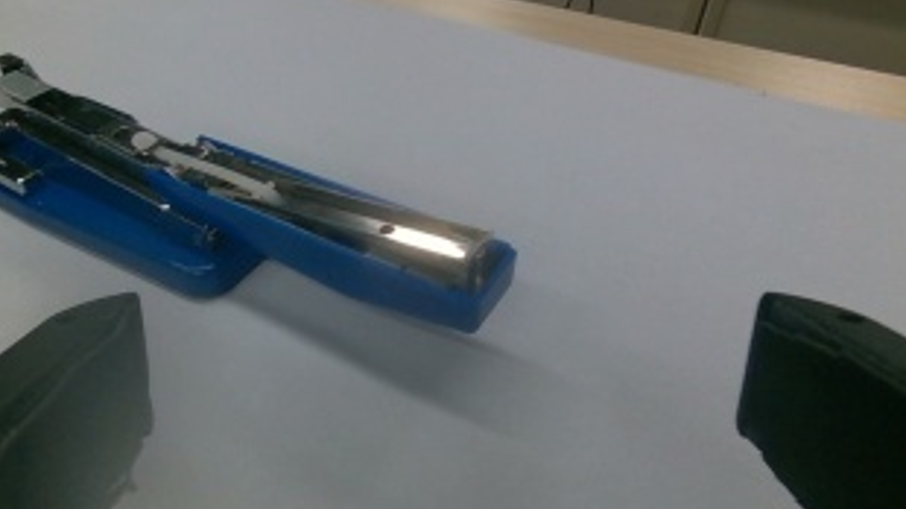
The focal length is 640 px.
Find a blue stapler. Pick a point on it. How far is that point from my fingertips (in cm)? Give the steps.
Where the fingertips would meet: at (435, 310), depth: about 11.2 cm
Blue stapler: at (194, 209), depth: about 19.3 cm
Ahead = object depth - fingertip depth = 19.3 - 11.2 = 8.1 cm
Right of the fingertips: about -6.7 cm
Down from the fingertips: about -2.6 cm
Straight-line distance = sqrt(ahead^2 + right^2 + down^2) = sqrt(8.1^2 + (-6.7)^2 + (-2.6)^2) = 10.8 cm
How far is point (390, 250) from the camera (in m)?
0.16
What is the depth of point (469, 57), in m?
0.32
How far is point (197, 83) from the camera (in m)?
0.30
